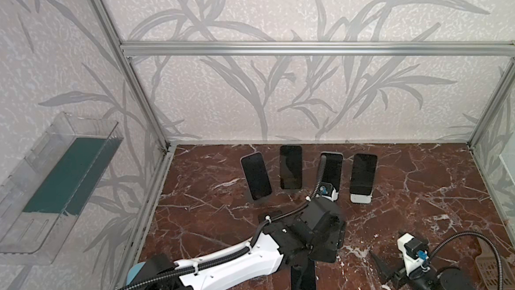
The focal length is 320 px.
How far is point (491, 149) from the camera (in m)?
1.194
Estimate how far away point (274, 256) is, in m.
0.560
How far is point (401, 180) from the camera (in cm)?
114.1
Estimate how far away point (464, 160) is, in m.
1.207
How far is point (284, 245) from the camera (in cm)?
58.4
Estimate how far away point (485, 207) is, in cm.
107.0
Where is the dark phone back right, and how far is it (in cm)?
(360, 185), 104.7 cm
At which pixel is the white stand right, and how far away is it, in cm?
(355, 198), 107.5 cm
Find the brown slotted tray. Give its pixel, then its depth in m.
(507, 281), 0.899 m
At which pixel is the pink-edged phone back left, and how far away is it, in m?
(253, 165), 0.991 m
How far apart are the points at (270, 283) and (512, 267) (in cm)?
68.9
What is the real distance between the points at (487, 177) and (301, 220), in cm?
88.8
